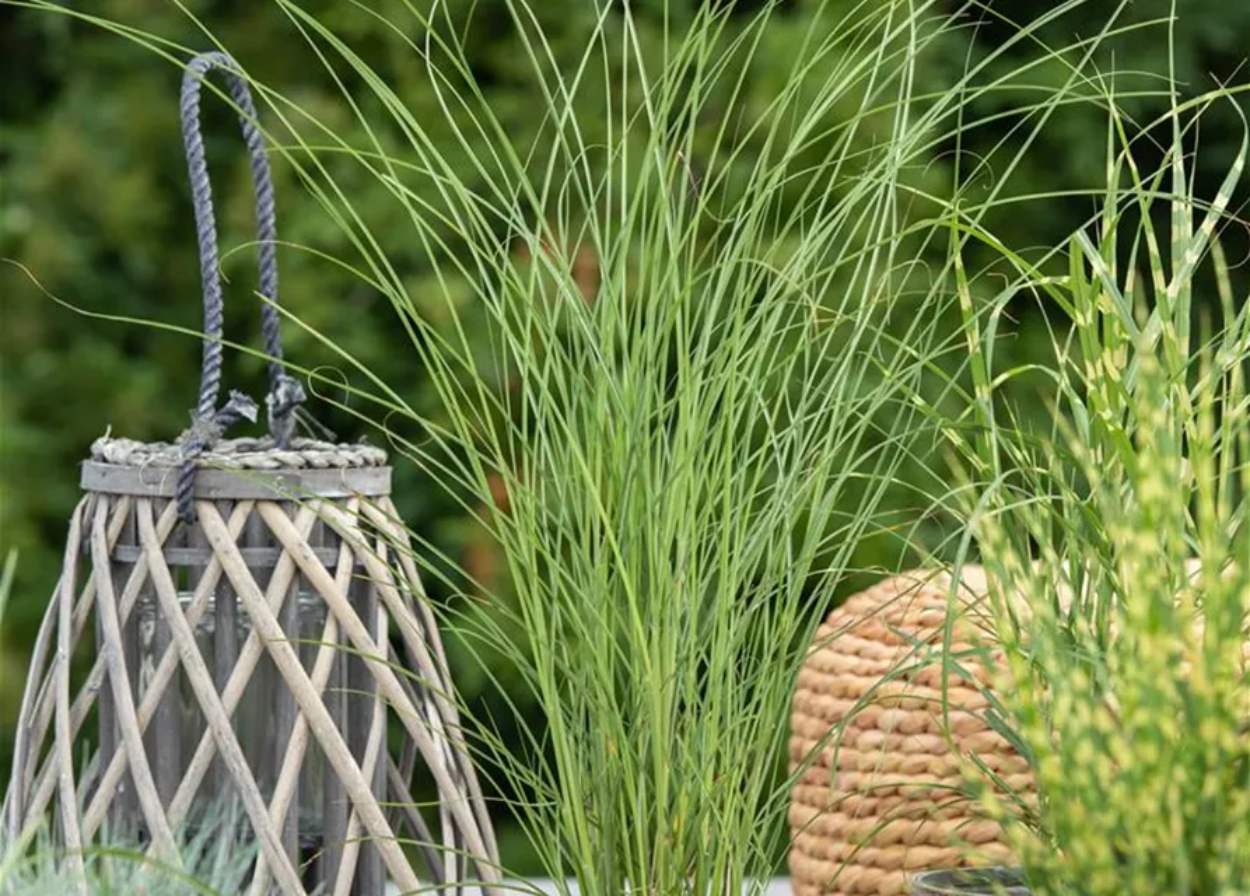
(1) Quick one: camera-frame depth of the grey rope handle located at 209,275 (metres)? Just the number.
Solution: 1.667
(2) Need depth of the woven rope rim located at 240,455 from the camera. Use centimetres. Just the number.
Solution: 166.4
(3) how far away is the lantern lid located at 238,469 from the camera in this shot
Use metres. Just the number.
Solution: 1.622
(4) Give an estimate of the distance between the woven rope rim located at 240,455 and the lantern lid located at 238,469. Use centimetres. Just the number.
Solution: 4.3
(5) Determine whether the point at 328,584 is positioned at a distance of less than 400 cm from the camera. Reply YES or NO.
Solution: YES
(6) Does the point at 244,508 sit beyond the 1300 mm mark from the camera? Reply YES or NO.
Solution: YES
